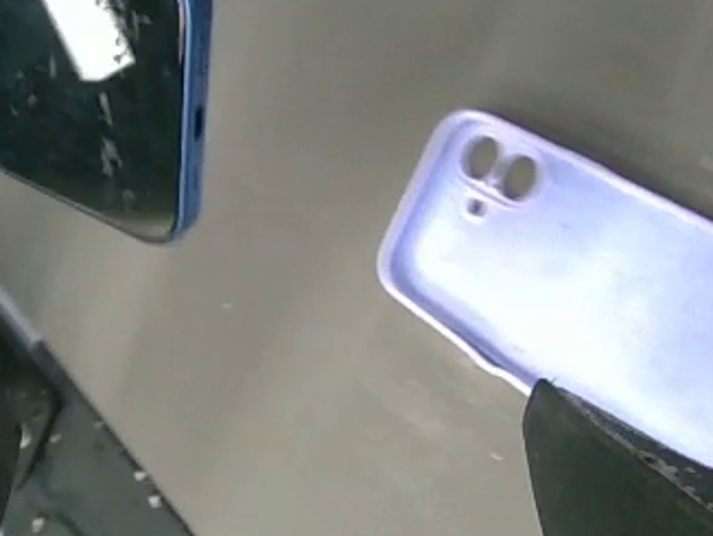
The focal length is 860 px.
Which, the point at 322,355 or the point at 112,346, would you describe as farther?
the point at 112,346

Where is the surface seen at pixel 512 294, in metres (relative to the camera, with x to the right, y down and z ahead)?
(0.054, 0.009, 0.304)

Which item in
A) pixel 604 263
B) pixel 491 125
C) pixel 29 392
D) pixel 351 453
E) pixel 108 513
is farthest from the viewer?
pixel 29 392

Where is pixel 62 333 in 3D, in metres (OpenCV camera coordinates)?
(-0.173, 0.039, 0.493)

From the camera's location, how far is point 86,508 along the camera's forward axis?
1.492ft

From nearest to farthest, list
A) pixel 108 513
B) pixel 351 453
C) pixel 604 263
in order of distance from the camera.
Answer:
pixel 604 263
pixel 351 453
pixel 108 513

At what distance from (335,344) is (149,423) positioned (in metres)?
0.131

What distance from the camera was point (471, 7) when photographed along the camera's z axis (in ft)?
1.085

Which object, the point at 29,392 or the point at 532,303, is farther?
the point at 29,392

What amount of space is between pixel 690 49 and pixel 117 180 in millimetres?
188

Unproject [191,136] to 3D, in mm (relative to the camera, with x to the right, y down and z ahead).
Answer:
(-33, -26, 170)

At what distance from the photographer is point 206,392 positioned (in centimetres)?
40.6

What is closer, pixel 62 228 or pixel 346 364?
pixel 346 364

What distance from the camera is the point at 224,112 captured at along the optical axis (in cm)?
41.6

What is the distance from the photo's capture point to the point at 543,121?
307 mm

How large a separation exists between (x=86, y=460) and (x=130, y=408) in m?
0.047

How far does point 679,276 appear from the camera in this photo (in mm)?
269

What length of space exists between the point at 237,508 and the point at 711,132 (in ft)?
0.821

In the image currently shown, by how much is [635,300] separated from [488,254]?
0.182ft

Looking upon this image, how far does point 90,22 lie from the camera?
164 millimetres

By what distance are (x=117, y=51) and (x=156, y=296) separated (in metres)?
0.285

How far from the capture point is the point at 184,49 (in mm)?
157

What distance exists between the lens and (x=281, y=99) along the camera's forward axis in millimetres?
391
